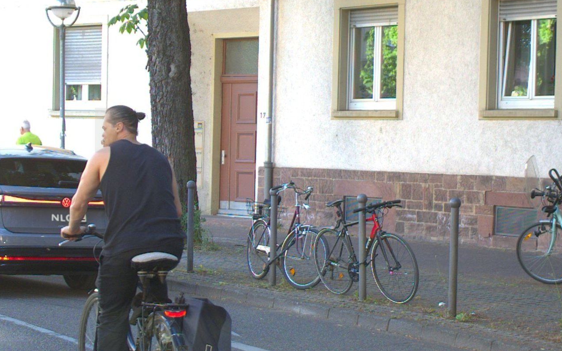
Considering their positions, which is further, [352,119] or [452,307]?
[352,119]

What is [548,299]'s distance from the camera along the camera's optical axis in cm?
1446

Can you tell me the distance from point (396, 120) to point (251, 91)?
406cm

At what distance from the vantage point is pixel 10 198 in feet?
47.6

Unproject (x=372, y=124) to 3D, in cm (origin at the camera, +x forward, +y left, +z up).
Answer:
(2229, -136, 75)

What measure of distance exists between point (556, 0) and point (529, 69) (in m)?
1.26

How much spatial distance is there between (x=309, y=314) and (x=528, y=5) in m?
7.49

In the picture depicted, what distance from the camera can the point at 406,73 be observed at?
86.0 feet

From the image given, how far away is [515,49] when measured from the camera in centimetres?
2038

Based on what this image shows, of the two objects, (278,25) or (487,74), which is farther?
(278,25)

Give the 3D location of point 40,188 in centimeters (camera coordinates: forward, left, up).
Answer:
(1466, 236, -13)

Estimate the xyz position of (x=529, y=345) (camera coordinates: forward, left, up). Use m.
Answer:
(11.60, -1.91, -1.31)

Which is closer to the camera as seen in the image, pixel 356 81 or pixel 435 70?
pixel 435 70

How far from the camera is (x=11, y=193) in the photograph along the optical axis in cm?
1451

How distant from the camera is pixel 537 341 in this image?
11.8m

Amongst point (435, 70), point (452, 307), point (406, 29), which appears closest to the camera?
point (452, 307)

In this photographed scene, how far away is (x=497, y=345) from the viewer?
38.7 ft

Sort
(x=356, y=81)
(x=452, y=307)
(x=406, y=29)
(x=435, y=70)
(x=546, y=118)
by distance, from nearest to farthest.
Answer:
(x=452, y=307), (x=546, y=118), (x=435, y=70), (x=356, y=81), (x=406, y=29)

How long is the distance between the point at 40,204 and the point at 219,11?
10722 mm

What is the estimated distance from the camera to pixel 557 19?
19814 millimetres

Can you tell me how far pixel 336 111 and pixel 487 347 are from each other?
37.0ft

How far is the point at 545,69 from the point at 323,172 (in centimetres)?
445

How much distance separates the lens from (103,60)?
2692 cm
